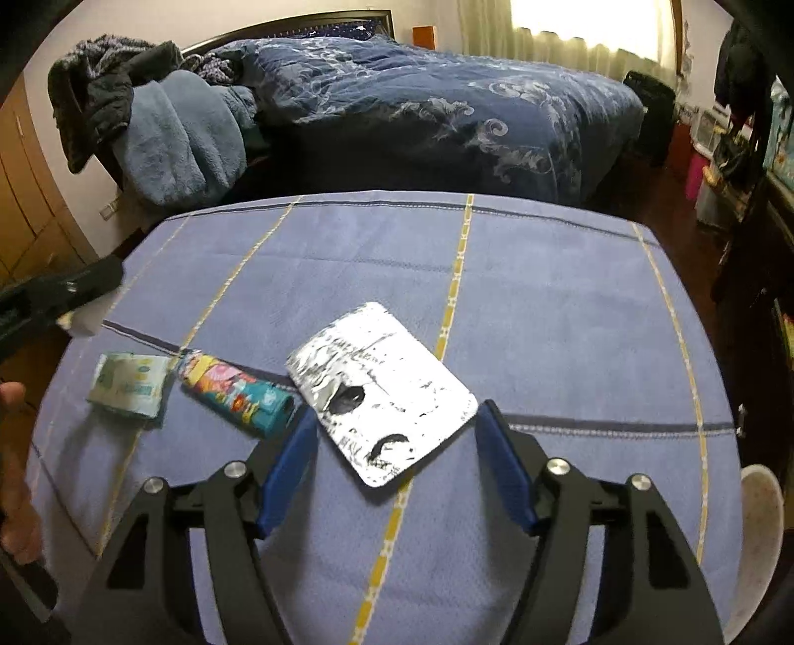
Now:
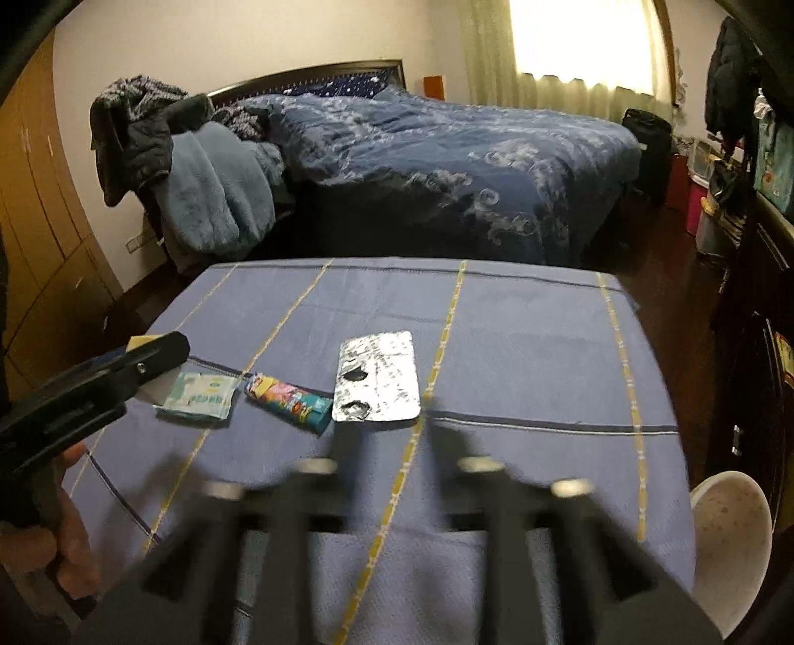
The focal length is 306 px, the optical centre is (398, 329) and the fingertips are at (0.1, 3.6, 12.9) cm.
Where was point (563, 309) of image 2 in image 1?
[602, 260]
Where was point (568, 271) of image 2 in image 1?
[599, 216]
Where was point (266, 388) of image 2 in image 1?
[201, 372]
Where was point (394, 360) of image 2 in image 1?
[389, 338]
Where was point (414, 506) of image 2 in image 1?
[415, 557]
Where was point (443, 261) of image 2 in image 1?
[443, 194]
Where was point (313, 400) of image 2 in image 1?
[261, 392]
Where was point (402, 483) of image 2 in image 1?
[398, 525]
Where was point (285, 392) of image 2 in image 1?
[224, 378]
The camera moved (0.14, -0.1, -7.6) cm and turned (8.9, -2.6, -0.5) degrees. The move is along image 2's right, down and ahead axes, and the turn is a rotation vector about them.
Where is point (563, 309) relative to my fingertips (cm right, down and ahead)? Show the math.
In image 1: (602, 260)
Lens distortion: too large to triangulate
Depth by eye ≈ 25.2 cm
Right of the camera ≈ 15.2 cm
Down from the camera ≈ -1.9 cm
From the fingertips = (right, down, depth) - fingertips = (15.2, -1.9, 25.2) - (0.1, 3.6, 12.9) = (15.1, -5.5, 12.3) cm
Is that point where the fingertips would close? no
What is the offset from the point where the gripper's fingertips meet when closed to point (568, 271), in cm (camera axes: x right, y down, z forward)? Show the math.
In image 1: (599, 216)
Lens distortion: too large to triangulate
Depth by eye ≈ 29.2 cm
Right of the camera ≈ 18.6 cm
Down from the camera ≈ -6.3 cm
From the fingertips = (right, down, depth) - fingertips = (18.6, -6.3, 29.2) - (0.1, 3.6, 12.9) = (18.5, -9.9, 16.3) cm
Is that point where the fingertips would close? no
